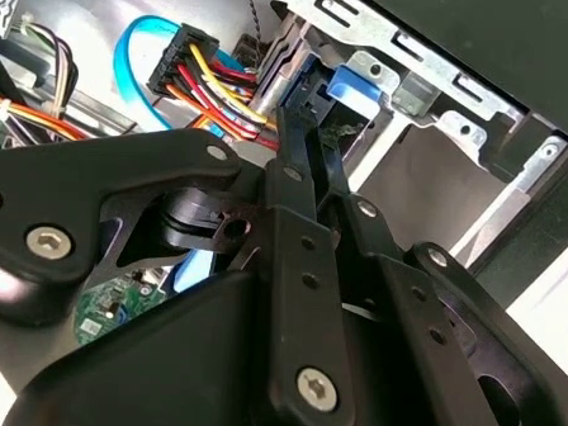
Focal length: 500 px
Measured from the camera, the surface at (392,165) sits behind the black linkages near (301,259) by 213 mm.
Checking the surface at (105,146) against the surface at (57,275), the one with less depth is the surface at (57,275).
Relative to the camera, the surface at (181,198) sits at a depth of 107 mm.
